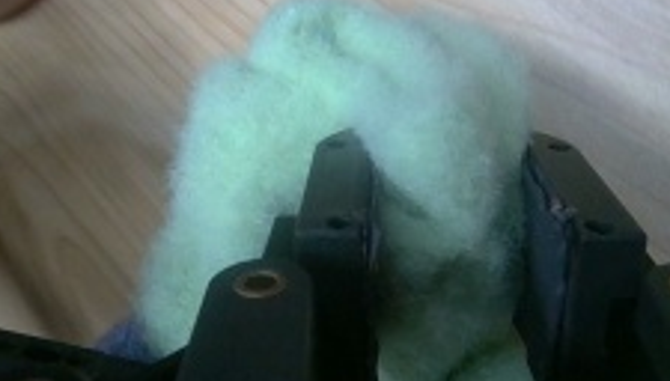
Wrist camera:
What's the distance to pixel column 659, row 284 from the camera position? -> approx. 6.8 cm
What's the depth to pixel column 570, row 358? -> approx. 7.4 cm
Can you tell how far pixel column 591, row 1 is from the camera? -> approx. 14.0 cm
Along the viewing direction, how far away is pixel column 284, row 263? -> approx. 7.2 cm
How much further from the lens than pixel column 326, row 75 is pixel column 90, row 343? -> approx. 8.4 cm
